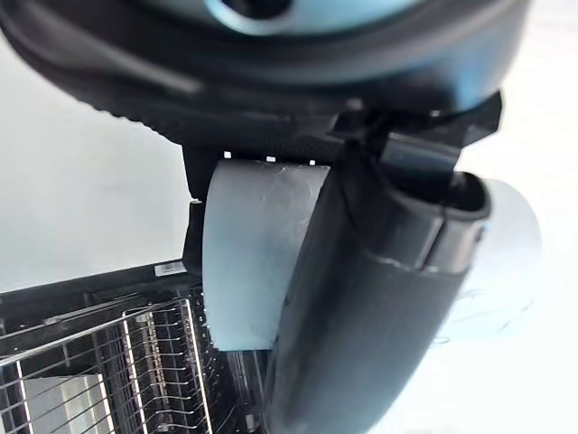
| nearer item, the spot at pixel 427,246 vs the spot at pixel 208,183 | The spot at pixel 427,246. |
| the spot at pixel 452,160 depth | 51 millimetres. |
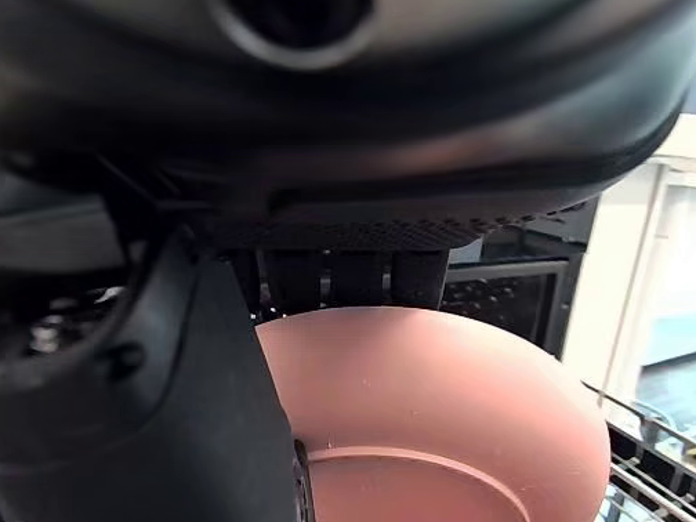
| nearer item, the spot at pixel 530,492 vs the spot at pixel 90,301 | The spot at pixel 90,301. |
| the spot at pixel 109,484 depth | 49 millimetres. |
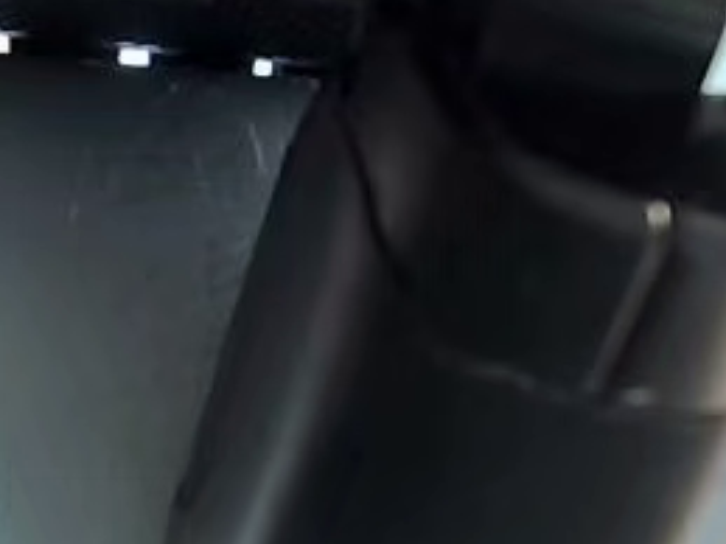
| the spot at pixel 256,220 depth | 78 millimetres. |
